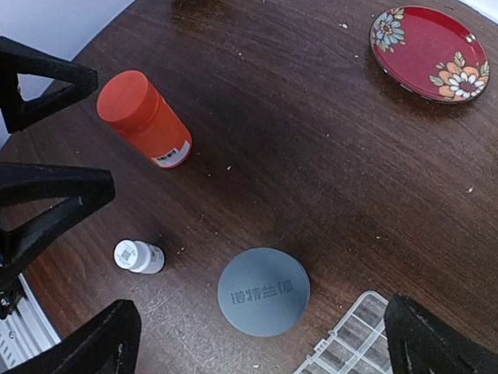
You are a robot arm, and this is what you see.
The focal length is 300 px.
need to line the fingers up with the orange-red bottle, which way, left or right? Answer in JSON.
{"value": "left"}
am I lined up on the grey cap to within 0.019 metres
Answer in JSON.
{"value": false}
In gripper-forward terms, how far away is the grey cap from the tips (m)? Answer in JSON.
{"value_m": 0.052}
Still short of the orange-red bottle after the jaws advance 0.38 metres straight ahead? Answer in JSON.
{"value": false}
The orange-red bottle - up or down from the gripper axis in the wrist image? Answer in JSON.
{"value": "up"}
